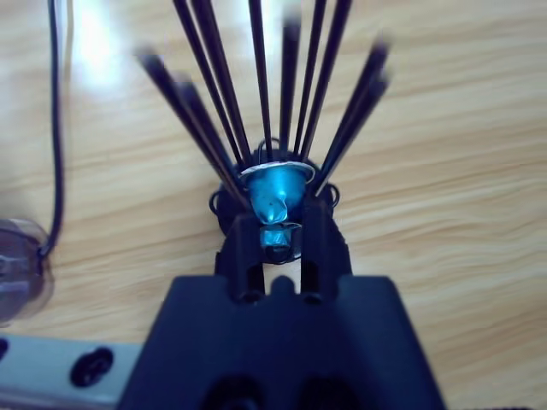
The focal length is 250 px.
Tell me how far into the scene pixel (405, 170) sits, measured from the camera. Tell me briefly.

Around 25.2 centimetres.

Work out how far pixel (311, 153) is from the camera's viewpoint. Tell me briefly.

Roughly 25.3 centimetres from the viewpoint.

Is the gap between the camera and pixel (166, 154) smaller than 19 centimetres? (yes/no)

No.

How far away from the viewer does pixel (100, 306) sit? Tell me briefly.

Approximately 22.9 centimetres.

